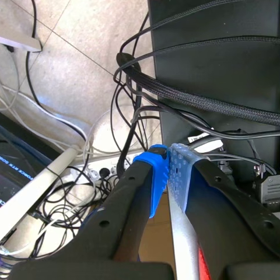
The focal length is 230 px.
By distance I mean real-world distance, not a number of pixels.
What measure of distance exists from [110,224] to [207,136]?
22.9 cm

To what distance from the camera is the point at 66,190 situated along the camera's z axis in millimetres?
842

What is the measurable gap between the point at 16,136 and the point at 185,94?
2.108 ft

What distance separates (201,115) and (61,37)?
62.3 cm

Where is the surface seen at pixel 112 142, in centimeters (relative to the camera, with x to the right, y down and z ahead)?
(-9.7, 0.7, 81.6)

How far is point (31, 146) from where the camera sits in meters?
0.736

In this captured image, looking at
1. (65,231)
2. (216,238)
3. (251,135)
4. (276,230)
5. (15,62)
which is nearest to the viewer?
(276,230)

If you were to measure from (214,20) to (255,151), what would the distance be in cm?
16.3

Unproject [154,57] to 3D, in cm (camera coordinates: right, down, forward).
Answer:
(1.8, -10.3, 28.5)

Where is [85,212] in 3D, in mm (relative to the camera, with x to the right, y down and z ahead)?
(-204, 273, 869)

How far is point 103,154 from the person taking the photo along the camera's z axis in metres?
0.828

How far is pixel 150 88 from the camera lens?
0.281 metres

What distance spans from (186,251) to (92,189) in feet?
1.814

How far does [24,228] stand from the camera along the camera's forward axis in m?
0.906

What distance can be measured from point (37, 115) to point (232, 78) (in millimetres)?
702

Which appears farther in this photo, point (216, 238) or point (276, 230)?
point (216, 238)

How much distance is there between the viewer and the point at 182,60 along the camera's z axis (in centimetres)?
28.1

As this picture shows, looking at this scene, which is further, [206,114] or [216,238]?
[206,114]

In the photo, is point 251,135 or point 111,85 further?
point 111,85

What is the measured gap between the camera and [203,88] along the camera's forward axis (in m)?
0.288

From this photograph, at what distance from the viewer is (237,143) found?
0.959 ft

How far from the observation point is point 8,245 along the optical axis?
92.9cm

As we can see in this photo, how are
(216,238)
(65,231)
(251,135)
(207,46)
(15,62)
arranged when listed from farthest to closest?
1. (65,231)
2. (15,62)
3. (207,46)
4. (251,135)
5. (216,238)
